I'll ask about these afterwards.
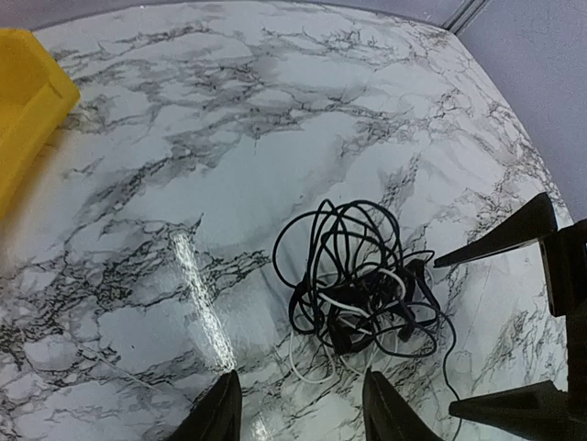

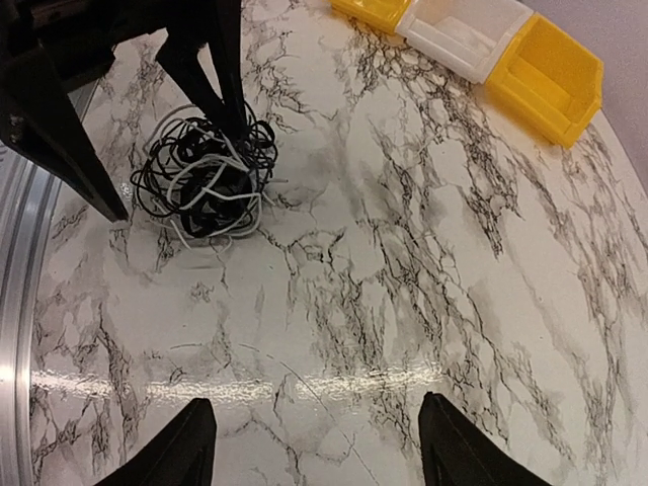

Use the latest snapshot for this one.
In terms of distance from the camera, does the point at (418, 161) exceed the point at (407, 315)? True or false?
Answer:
true
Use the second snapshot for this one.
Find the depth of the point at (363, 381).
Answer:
around 220 mm
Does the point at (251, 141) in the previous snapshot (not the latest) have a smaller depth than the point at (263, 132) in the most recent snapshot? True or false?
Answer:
true
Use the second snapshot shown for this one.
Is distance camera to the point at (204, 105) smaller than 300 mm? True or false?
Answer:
true
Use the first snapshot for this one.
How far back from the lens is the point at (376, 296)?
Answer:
around 203 mm
